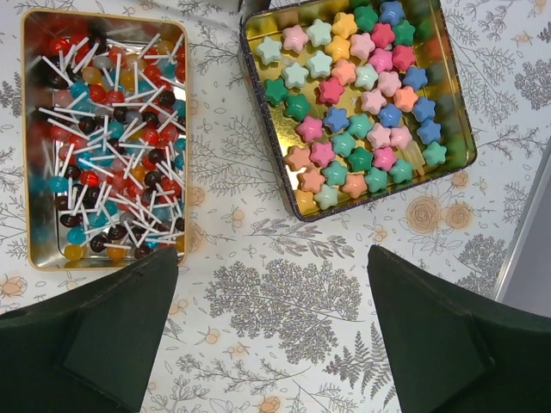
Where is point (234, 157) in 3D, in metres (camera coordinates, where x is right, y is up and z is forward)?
(-0.038, 0.049, 0.315)

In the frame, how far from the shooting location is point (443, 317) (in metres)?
0.082

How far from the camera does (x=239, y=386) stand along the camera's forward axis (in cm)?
33.0

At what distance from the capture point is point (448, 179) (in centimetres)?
35.2

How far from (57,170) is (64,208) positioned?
32mm

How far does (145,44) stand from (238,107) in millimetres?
93

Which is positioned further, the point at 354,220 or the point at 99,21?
the point at 354,220

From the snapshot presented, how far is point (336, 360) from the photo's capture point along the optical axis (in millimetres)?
344

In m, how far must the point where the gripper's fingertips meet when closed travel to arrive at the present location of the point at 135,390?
0.072

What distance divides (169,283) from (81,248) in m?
0.197

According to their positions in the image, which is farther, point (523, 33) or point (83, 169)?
point (523, 33)

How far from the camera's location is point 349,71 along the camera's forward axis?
30.6 centimetres

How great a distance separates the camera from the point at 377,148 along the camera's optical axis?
31.9 cm

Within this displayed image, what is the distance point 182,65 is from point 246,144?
8.5 cm

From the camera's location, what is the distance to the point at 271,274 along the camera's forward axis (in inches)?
12.90

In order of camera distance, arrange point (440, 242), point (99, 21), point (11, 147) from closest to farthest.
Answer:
1. point (99, 21)
2. point (11, 147)
3. point (440, 242)

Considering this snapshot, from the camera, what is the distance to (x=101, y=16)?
245mm

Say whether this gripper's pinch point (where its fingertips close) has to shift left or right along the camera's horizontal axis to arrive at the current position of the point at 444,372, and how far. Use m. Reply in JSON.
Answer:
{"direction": "right", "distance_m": 0.042}

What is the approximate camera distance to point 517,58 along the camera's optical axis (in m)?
0.357

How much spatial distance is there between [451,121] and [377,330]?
21.9cm

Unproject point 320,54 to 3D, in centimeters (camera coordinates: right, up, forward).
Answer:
(4.0, 13.9, 30.0)

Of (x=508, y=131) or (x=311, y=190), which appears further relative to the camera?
(x=508, y=131)

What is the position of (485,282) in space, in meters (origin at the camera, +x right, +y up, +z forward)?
(0.230, -0.079, 0.368)

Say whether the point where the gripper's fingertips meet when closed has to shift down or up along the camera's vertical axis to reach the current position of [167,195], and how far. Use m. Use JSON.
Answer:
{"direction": "up", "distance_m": 0.031}

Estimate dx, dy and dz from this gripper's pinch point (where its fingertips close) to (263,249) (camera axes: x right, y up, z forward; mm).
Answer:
(-10, -19, 176)

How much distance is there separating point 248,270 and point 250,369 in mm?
99

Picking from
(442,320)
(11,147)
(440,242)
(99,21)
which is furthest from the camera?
(440,242)
